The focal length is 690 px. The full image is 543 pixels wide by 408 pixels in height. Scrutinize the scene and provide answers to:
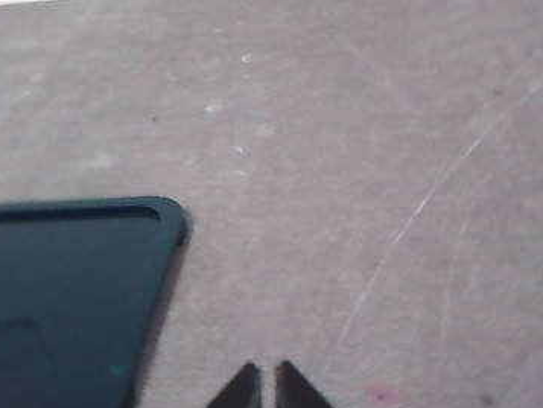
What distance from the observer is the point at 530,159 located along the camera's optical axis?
0.373 metres

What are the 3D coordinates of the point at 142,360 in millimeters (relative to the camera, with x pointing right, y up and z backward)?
(-53, -64, -279)

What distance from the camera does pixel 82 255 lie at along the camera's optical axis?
333 millimetres

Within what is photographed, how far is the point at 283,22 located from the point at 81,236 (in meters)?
0.312

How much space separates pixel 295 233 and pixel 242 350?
80mm

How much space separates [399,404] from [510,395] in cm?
4.0

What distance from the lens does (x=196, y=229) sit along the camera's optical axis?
0.350 metres

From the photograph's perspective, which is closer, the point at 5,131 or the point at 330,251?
the point at 330,251

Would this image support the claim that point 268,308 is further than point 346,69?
No

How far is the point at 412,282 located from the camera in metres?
0.302

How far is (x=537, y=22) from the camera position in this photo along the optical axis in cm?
52.9

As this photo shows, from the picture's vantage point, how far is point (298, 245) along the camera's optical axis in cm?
33.1

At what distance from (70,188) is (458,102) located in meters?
0.242

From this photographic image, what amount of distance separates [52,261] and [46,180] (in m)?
0.087

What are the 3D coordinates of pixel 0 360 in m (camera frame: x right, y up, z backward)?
(-0.111, -0.064, -0.280)

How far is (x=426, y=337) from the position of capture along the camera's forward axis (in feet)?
0.898

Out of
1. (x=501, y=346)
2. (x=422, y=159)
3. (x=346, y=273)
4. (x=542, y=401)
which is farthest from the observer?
(x=422, y=159)

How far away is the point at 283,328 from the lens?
28.6 cm

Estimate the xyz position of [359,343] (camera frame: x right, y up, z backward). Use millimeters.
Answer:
(35, -56, -275)

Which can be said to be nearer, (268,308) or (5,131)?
(268,308)

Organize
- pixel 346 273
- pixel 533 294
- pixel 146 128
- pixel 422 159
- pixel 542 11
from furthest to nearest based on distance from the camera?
pixel 542 11
pixel 146 128
pixel 422 159
pixel 346 273
pixel 533 294

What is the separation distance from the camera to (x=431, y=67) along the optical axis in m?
0.483

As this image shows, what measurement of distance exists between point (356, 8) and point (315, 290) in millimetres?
361
